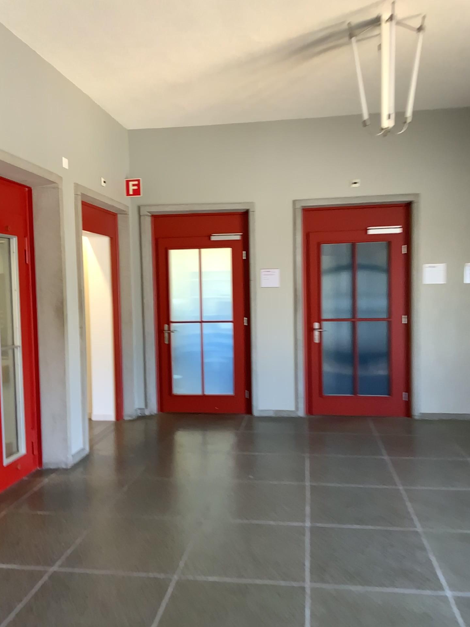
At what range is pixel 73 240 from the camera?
4.49m

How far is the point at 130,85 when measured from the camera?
478cm

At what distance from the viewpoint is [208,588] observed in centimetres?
264

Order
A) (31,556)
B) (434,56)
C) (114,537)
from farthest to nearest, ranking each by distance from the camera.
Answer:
(434,56), (114,537), (31,556)

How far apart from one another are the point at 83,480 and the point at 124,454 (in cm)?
66

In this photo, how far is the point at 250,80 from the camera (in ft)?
15.2

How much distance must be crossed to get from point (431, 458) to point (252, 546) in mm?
2092

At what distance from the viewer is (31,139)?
391 centimetres

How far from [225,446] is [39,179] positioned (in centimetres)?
283

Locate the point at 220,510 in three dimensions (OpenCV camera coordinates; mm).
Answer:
(-96, 1318, 3520)

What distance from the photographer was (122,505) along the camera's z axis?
11.9ft

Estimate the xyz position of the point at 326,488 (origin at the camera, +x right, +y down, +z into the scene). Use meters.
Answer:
(0.67, 1.28, 3.84)

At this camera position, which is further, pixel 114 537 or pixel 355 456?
pixel 355 456

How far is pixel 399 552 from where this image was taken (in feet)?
9.65

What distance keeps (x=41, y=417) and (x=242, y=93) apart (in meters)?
3.47

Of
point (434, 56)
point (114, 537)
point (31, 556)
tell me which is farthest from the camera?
point (434, 56)

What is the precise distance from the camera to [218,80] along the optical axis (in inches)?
182

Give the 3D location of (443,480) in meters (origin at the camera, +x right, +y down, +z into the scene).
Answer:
(1.57, 1.26, 3.94)

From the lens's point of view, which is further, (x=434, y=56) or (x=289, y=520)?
(x=434, y=56)

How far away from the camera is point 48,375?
4407 mm

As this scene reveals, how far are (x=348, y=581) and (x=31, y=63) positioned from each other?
4059 millimetres

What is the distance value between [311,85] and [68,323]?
10.0 feet
